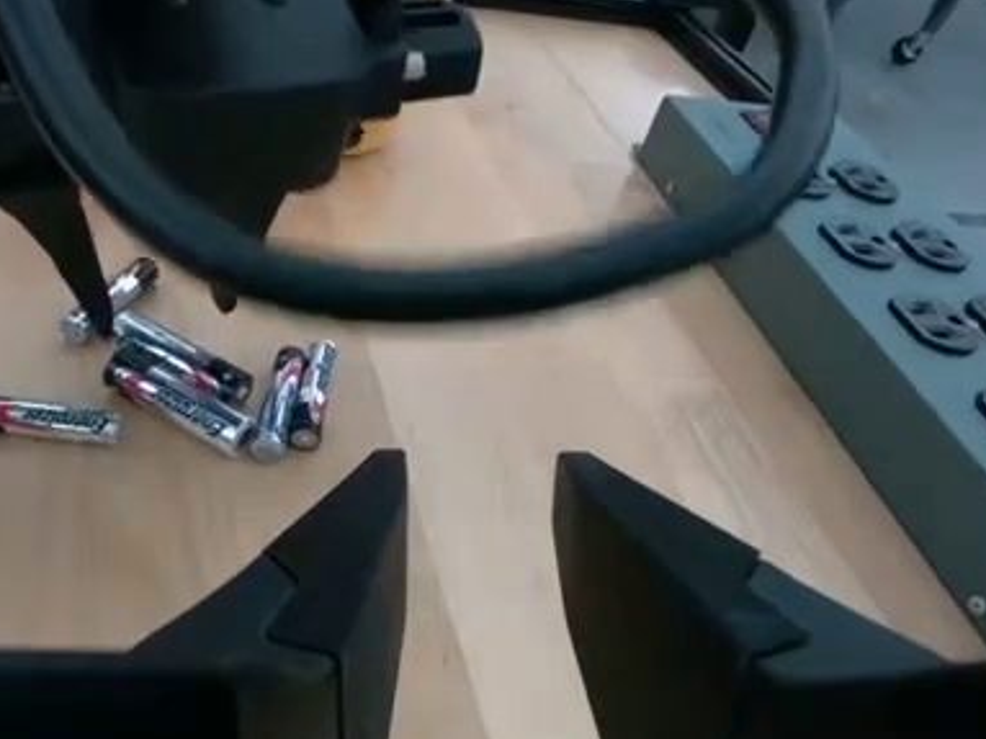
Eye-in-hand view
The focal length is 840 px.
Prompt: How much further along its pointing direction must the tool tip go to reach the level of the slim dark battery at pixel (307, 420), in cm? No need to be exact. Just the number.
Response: 14

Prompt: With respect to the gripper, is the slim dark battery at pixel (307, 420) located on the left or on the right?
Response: left

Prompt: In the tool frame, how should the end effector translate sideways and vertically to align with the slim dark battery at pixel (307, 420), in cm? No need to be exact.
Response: 4 left, then 6 down

